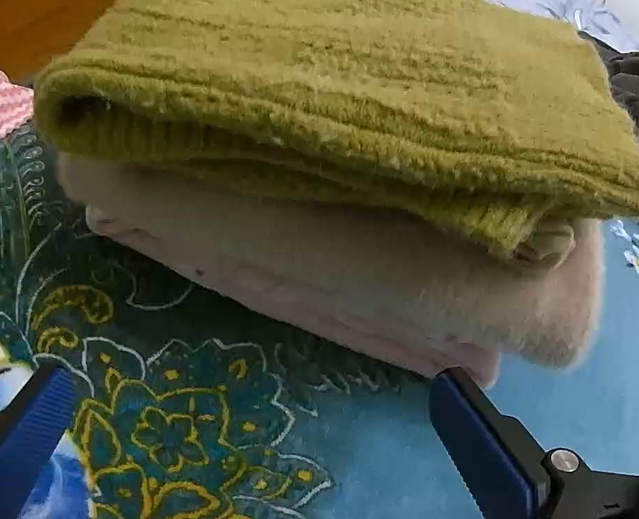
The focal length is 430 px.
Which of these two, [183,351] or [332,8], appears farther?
[183,351]

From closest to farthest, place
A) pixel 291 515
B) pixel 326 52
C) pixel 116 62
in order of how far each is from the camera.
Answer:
pixel 116 62 < pixel 326 52 < pixel 291 515

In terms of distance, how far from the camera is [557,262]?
190mm

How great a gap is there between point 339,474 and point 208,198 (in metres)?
0.170

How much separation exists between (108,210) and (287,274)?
116mm

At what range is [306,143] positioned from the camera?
0.145m

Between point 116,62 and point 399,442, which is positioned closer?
point 116,62

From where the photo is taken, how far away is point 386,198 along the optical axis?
16.3cm

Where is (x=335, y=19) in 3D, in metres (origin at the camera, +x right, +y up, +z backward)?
(0.012, 0.122, -0.195)

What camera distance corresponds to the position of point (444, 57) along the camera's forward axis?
0.170 m

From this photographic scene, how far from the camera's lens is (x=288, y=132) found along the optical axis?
5.68 inches

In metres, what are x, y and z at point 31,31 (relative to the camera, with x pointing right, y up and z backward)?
(-0.373, 0.306, -0.414)

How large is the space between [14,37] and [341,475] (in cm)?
60.2

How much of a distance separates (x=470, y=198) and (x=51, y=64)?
0.180 metres

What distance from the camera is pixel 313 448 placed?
23.1 centimetres

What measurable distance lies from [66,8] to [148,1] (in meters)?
0.432

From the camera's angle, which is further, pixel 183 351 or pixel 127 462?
pixel 183 351

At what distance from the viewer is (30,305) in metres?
0.248

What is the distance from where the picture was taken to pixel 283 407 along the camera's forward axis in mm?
243

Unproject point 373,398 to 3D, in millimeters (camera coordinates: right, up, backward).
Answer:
(36, -88, -262)

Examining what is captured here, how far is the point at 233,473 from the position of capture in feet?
0.697

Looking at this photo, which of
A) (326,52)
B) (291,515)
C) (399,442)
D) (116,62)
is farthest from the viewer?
(399,442)

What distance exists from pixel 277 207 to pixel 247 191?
0.062ft
